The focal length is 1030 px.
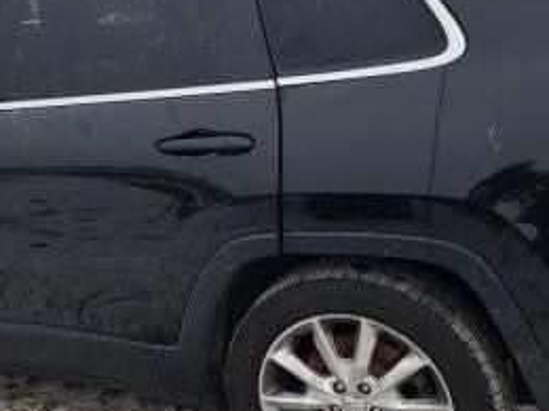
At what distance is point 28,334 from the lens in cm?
321

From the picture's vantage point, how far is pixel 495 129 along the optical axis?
8.54ft

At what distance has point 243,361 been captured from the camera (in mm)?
2934

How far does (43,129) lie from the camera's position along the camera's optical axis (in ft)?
9.94

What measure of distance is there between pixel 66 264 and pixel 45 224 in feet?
0.45

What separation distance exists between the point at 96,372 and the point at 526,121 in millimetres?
1494

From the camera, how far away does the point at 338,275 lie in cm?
280

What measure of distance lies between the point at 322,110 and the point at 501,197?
504mm

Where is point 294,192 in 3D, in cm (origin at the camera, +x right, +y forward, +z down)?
(5, 276, -3)

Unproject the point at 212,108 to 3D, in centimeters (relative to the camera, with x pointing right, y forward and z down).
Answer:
(-17, 284, -27)

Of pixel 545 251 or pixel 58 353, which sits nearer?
pixel 545 251

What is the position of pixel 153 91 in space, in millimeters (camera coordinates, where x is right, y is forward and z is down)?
(-346, 2928, -324)

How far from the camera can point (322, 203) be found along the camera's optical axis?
2.74 metres

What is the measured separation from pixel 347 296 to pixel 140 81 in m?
0.85

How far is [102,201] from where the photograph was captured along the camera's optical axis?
2965 mm

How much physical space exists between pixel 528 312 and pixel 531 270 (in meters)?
0.11

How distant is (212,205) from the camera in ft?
9.34

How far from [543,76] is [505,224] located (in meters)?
0.37

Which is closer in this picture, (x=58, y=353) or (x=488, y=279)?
(x=488, y=279)

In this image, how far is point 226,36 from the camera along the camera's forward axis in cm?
287

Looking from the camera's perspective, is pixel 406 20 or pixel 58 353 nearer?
pixel 406 20
